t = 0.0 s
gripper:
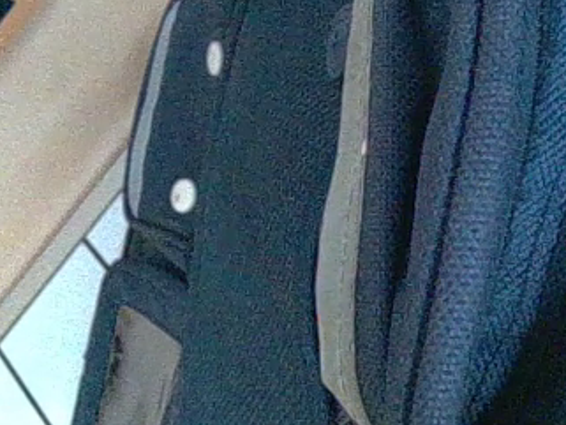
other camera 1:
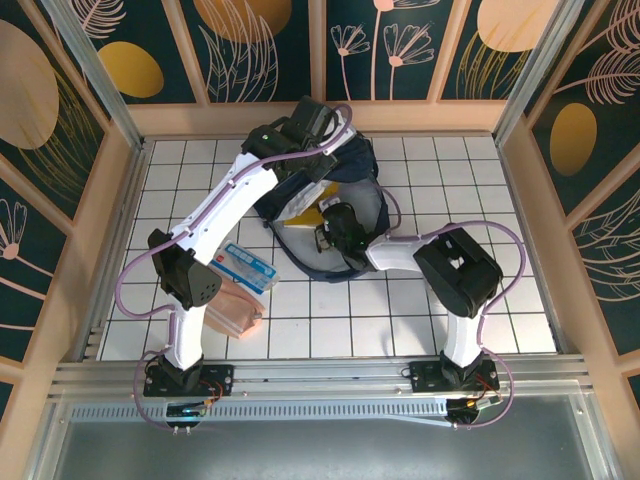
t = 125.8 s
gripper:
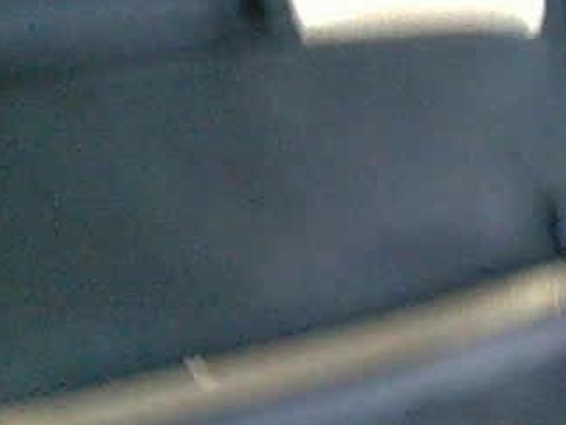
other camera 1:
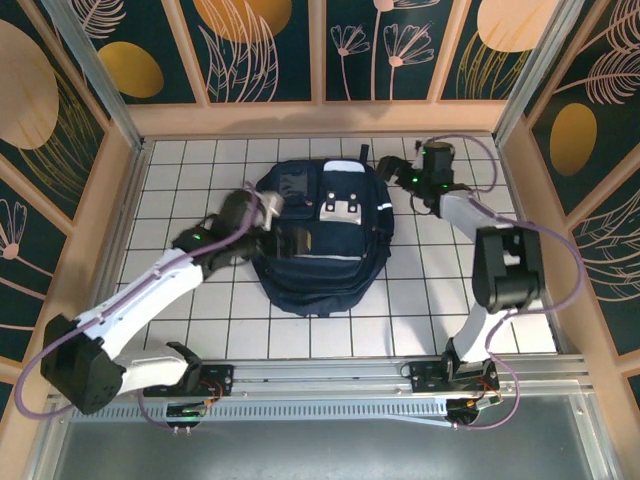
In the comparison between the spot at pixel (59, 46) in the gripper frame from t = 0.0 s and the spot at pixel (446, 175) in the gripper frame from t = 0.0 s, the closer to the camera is the spot at pixel (446, 175) in the gripper frame from t = 0.0 s.
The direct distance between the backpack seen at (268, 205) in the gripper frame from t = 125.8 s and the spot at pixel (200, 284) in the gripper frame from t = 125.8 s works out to 3.2 cm.
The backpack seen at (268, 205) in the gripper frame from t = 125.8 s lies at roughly 21.8 cm from the camera.
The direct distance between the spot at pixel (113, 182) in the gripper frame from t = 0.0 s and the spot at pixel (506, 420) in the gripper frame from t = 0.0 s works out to 44.9 cm.
